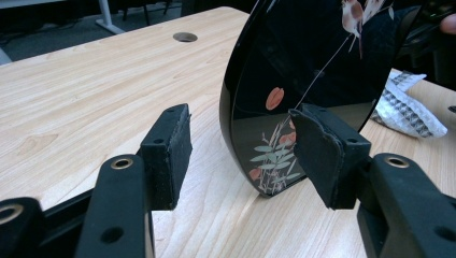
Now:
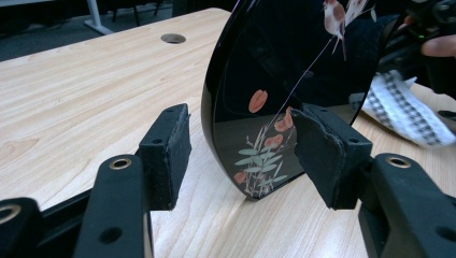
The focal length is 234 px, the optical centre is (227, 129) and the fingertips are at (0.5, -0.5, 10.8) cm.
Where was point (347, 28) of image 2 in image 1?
[364, 26]
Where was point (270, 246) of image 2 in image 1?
[283, 243]
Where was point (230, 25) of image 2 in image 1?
[249, 25]
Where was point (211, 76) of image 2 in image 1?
[230, 75]
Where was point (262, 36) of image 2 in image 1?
[273, 35]
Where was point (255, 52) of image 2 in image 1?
[265, 51]
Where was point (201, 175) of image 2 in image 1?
[215, 172]
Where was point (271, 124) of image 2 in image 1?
[286, 121]
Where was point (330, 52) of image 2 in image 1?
[346, 50]
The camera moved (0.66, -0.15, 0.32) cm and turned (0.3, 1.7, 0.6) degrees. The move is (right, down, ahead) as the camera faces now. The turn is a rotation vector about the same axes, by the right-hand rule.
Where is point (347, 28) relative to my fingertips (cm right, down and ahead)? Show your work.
In image 1: (364, 26)
Lens distortion: small
With the camera's turn undone = (364, 26) rotated by (-0.3, -1.7, -0.6) degrees = (353, 28)
Disparity in x = 353 - 347 = 6 px, too small to triangulate
Depth by eye ≈ 17.1 cm
Right of the camera ≈ 8.9 cm
Down from the camera ≈ -7.5 cm
From the fingertips = (right, down, depth) - fingertips = (8.9, -7.5, 17.1) - (0.5, -0.5, 10.8) = (8.4, -7.0, 6.3) cm
If I closed now, would that point be between the fingertips? no
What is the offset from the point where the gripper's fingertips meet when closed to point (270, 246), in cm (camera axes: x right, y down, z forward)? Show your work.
In image 1: (283, 243)
Lens distortion: small
With the camera's turn undone = (283, 243) rotated by (-0.3, -1.7, -0.6) degrees = (277, 243)
Disparity in x = 277 - 270 = 7 px, too small to triangulate
Depth by eye ≈ 19.8 cm
Right of the camera = (x - centre x) × depth / focal length = (270 - 227) × 19.8 / 234 = 3.6 cm
Down from the camera = (y - centre y) × depth / focal length = (246 - 129) × 19.8 / 234 = 9.9 cm
From the fingertips = (right, down, depth) - fingertips = (3.6, 9.9, 19.8) - (0.5, -0.5, 10.8) = (3.1, 10.4, 9.0) cm
If I closed now, would that point be between the fingertips? no
